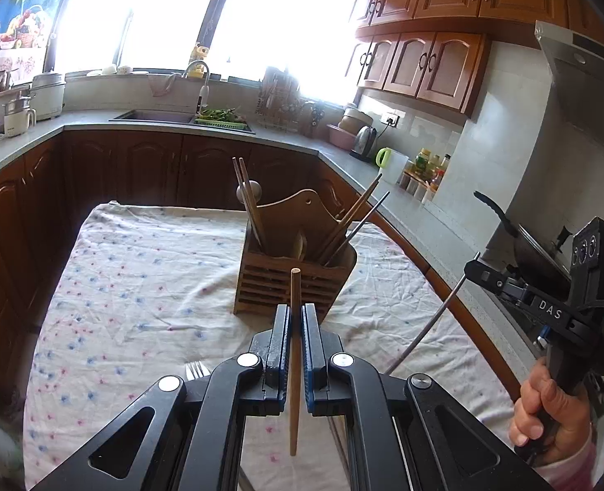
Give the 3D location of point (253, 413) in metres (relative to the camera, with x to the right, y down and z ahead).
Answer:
(-0.014, 0.050, 0.063)

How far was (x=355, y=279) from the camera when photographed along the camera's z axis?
53.0cm

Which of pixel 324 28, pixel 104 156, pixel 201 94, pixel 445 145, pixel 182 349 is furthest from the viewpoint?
pixel 324 28

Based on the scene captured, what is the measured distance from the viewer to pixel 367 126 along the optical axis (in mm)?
1565

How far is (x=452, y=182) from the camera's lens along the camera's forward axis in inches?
35.95

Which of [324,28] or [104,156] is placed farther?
[324,28]

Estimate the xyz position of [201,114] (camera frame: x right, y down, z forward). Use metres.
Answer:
(-0.553, -0.730, 1.211)

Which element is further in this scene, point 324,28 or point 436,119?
point 324,28

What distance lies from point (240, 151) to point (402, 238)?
89.9 cm

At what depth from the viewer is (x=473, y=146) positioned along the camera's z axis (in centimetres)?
80.4

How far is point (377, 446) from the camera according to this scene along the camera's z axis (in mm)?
41

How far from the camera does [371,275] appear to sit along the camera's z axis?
561mm

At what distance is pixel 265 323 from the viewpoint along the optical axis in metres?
0.367

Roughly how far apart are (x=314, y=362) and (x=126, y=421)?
0.059 meters

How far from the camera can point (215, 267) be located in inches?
16.93

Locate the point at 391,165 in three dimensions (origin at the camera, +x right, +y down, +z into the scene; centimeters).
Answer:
(44.9, -39.7, 117.7)

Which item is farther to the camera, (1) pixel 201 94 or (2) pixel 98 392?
(1) pixel 201 94

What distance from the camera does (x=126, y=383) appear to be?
0.695 ft

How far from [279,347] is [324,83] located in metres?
2.158

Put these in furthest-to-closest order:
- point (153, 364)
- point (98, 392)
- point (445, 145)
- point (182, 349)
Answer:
point (445, 145), point (182, 349), point (153, 364), point (98, 392)

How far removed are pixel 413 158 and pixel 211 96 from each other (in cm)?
135.1

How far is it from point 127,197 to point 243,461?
1383 millimetres

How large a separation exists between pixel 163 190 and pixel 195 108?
26.06 inches
